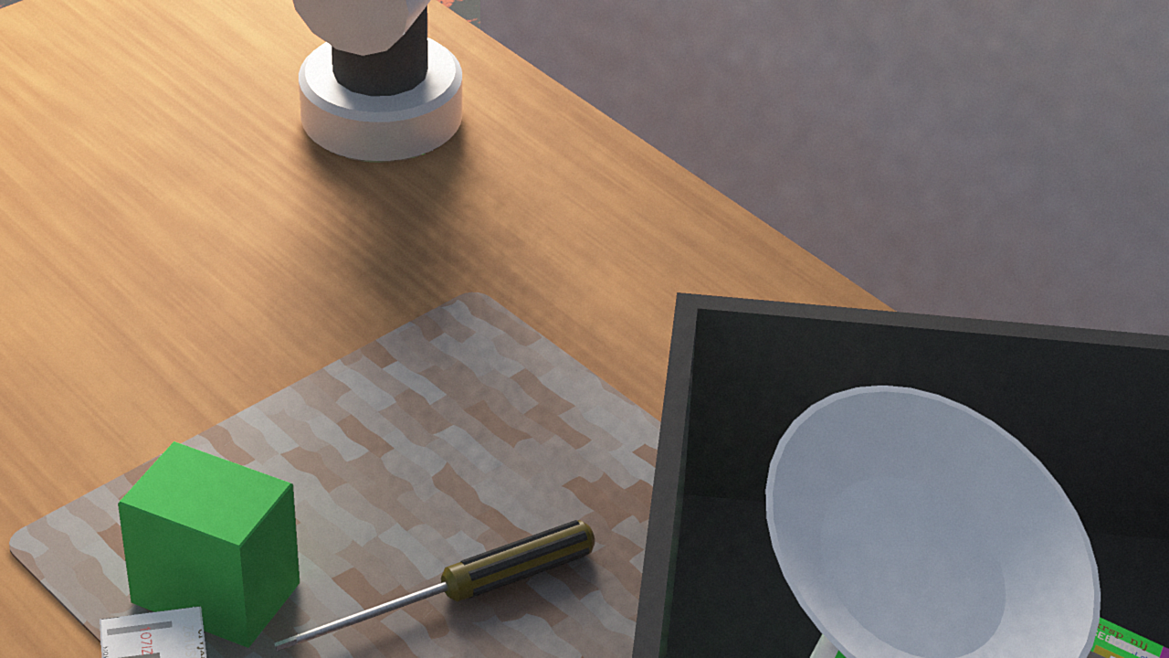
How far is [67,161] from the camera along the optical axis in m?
1.376

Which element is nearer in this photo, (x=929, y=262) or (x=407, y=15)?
(x=407, y=15)

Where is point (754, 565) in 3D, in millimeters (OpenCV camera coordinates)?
(80, 112, 1134)

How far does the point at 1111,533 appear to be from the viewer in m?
1.156

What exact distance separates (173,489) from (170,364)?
0.179 metres

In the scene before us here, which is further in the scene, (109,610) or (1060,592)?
(109,610)

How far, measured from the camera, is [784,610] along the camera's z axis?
3.647 feet

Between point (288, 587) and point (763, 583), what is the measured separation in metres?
0.222

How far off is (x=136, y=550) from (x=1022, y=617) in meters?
0.393

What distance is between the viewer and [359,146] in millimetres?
1372

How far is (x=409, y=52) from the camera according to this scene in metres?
1.362

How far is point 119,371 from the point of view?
4.055 ft

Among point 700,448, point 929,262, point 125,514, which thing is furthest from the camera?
point 929,262

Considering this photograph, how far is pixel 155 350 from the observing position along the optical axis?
125.0 cm

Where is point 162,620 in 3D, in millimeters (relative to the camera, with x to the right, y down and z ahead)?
(-185, 128, 1051)

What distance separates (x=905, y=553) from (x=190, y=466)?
0.325 meters

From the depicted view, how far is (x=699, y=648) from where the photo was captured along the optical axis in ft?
3.583
